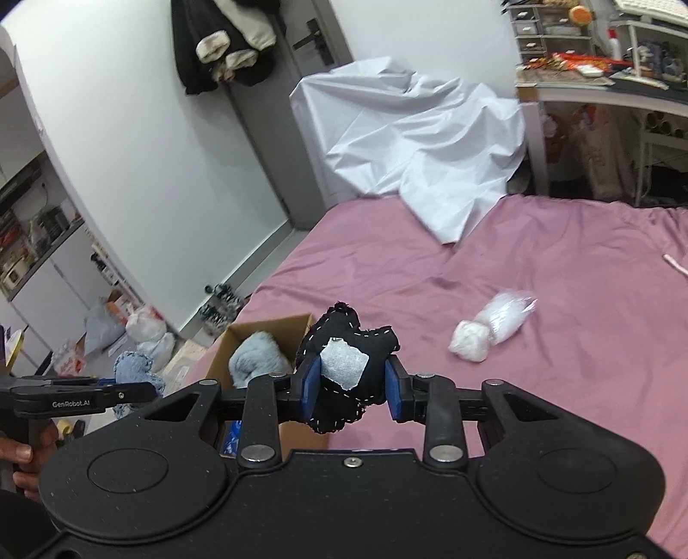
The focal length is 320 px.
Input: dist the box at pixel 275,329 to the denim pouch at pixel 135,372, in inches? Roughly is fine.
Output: 9in.
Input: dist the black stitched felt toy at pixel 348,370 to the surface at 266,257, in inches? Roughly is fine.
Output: 70in.
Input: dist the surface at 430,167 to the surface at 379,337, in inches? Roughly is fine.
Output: 28in.
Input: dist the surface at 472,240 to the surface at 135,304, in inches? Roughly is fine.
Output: 66in.
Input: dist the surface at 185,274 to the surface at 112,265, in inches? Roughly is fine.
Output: 17in.
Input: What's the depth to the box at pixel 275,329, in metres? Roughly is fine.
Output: 0.44m.
